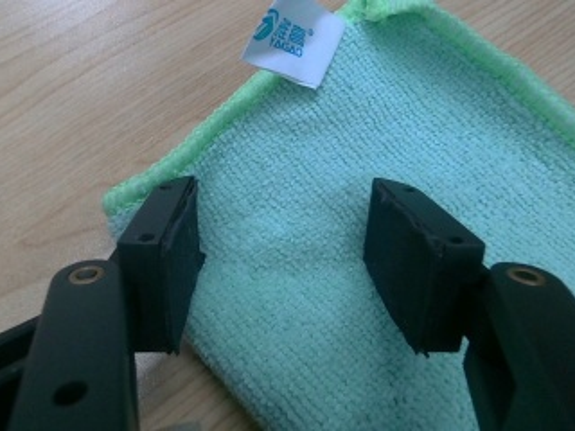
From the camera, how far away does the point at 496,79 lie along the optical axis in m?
0.125

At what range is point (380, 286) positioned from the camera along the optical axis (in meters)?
0.093

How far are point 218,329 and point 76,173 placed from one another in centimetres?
6.5

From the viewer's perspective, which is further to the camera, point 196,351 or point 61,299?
point 196,351

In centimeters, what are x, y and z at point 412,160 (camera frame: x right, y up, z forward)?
(3.5, 1.6, 11.3)

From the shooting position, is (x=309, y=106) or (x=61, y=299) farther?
(x=309, y=106)

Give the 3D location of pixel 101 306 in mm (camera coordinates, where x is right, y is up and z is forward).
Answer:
(-30, -15, 60)

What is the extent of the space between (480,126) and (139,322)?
0.111 m

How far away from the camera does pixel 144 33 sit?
0.130 meters

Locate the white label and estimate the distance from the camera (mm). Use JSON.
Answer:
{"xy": [291, 40], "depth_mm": 116}

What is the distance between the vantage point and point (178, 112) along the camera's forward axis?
12.1cm

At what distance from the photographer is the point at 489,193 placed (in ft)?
0.370

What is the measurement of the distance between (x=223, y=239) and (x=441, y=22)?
0.098 meters

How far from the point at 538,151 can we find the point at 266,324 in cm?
9.4

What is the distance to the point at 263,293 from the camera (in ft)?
0.314

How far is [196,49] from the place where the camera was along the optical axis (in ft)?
0.427

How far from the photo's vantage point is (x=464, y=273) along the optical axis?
7.2 centimetres

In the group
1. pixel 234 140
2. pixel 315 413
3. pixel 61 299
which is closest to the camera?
pixel 61 299
